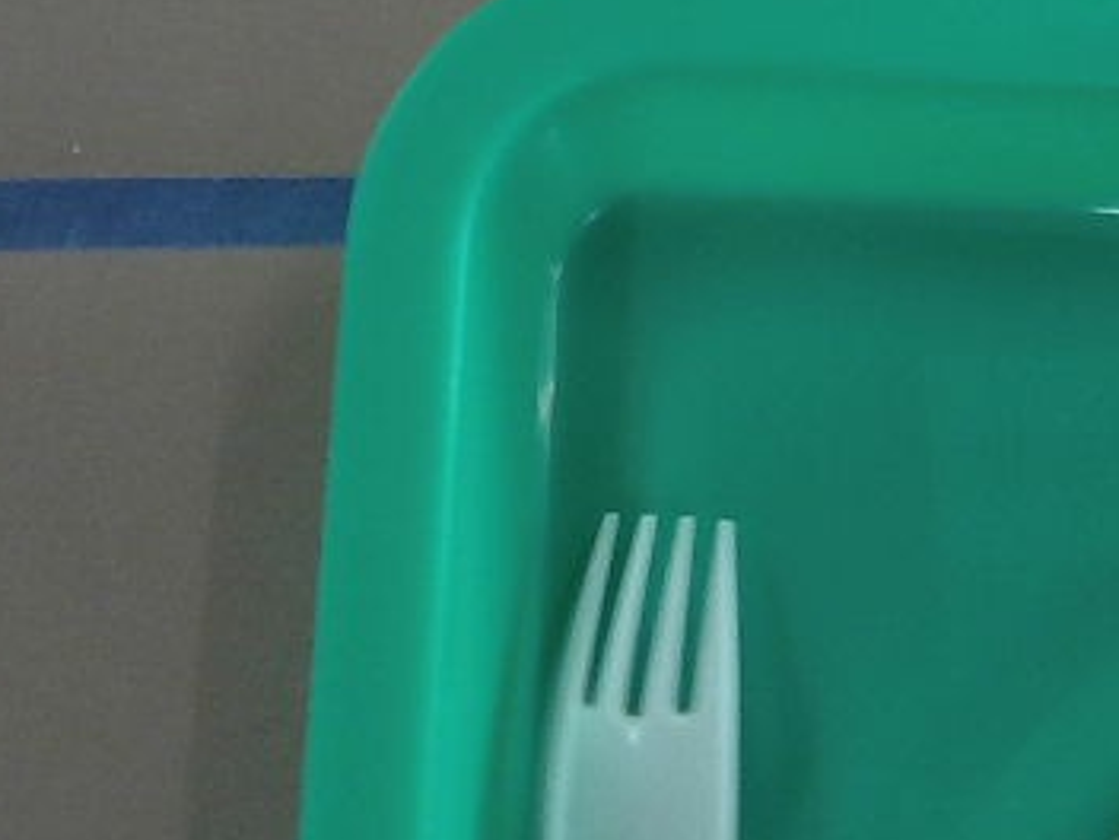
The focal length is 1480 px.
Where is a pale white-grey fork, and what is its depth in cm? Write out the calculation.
Location: (637, 771)
Edge pixels: (549, 752), (737, 756)
Apparent size = √((737 − 549)² + (756 − 752)²) = 188 px
True size ≈ 2.3 cm
Depth = focal length × true size / apparent size = 1480 × 2.3 / 188 = 18.1 cm
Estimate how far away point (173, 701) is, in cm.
19.2
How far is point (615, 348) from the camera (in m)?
0.199
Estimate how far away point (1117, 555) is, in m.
0.197
